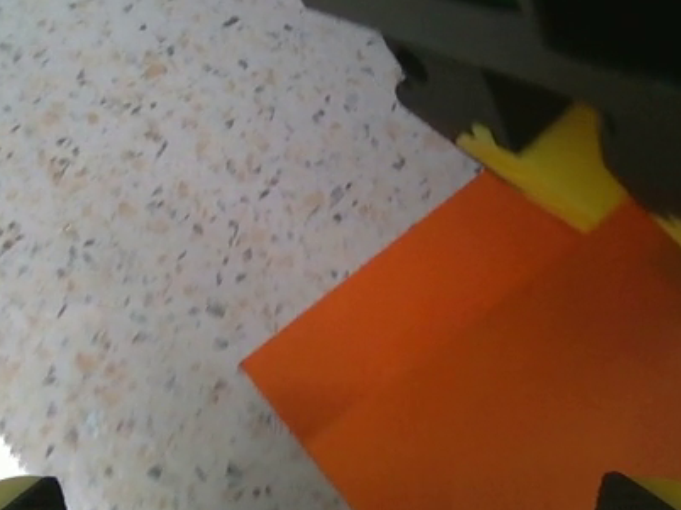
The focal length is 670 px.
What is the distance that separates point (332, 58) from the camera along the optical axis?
0.176 m

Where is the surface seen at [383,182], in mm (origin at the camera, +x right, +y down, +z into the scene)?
(11, -18, 169)

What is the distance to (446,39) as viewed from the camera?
0.070m

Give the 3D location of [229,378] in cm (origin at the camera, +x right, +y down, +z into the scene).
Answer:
(-2.6, 2.9, 15.6)

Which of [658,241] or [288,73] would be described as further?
[288,73]

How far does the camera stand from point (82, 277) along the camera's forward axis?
0.521 feet

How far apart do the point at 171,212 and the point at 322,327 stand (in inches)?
1.85

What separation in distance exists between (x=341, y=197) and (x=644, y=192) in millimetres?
107

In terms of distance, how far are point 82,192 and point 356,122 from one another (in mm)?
72

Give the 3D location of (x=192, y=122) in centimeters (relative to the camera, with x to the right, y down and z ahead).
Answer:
(-3.8, -3.4, 17.0)

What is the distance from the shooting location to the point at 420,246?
0.166 m

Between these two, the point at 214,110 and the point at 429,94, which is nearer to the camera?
the point at 429,94

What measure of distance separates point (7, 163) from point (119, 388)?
6.4cm

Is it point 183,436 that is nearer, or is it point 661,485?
point 661,485

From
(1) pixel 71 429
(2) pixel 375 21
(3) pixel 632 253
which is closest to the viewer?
(2) pixel 375 21

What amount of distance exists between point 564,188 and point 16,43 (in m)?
0.147

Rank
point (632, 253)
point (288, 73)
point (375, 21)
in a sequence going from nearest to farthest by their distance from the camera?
point (375, 21), point (632, 253), point (288, 73)

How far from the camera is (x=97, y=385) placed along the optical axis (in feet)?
0.504

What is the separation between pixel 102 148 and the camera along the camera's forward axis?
166 mm

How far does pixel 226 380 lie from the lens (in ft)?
0.511

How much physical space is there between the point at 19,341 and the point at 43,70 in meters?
0.070

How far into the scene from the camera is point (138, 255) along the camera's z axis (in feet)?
0.528

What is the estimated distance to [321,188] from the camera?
16.8 cm
